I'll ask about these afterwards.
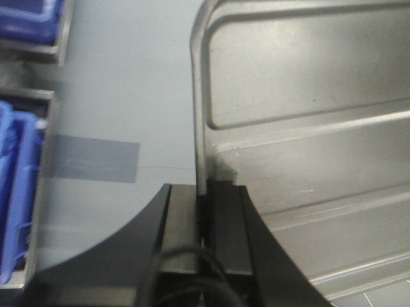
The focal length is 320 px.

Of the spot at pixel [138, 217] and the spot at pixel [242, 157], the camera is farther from the spot at pixel [242, 157].
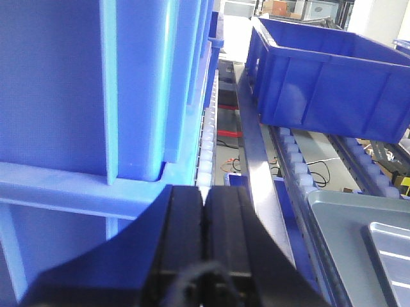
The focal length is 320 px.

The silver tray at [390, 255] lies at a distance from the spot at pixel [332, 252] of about 0.070 meters.
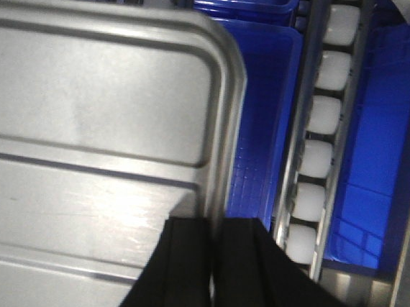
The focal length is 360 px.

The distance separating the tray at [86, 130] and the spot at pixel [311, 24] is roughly 0.238 meters.
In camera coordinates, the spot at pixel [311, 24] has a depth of 0.296 meters.
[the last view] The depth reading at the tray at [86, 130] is 0.123 meters.
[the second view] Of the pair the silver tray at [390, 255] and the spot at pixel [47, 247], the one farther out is the silver tray at [390, 255].
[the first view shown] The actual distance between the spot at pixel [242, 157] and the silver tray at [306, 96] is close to 0.042 meters.
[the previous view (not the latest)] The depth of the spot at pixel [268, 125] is 0.739 meters.
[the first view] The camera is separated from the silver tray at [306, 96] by 0.147 meters.
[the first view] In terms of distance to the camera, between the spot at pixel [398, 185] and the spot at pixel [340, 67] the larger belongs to the spot at pixel [398, 185].
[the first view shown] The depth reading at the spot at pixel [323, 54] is 0.146 meters.
